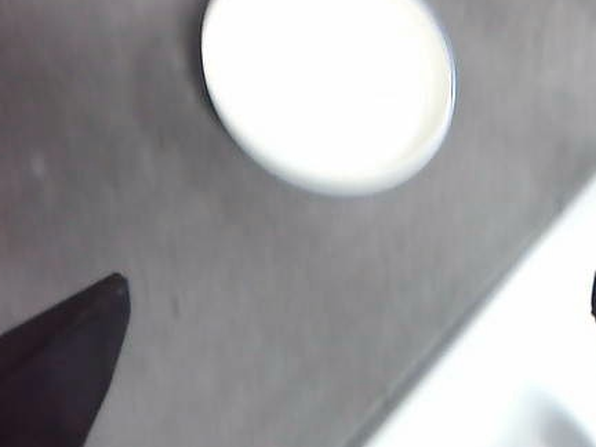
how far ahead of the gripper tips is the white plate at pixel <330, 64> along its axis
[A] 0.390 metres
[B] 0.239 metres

A

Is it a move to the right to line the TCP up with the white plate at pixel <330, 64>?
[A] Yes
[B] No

B

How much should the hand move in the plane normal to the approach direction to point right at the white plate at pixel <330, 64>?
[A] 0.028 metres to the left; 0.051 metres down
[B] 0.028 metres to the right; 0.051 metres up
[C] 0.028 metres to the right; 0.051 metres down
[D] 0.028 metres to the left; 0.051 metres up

A

